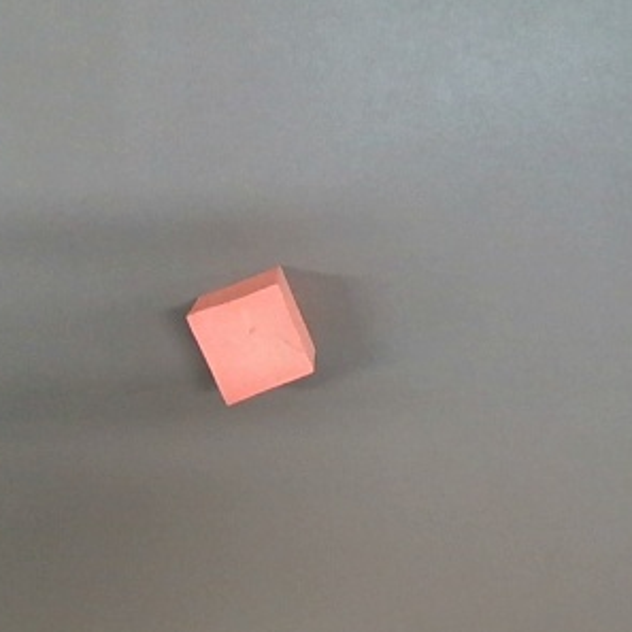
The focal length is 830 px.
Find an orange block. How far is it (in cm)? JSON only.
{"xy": [254, 337], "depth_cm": 50.5}
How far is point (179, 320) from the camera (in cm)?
56.2
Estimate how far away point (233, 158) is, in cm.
53.0
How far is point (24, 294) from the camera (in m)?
0.556
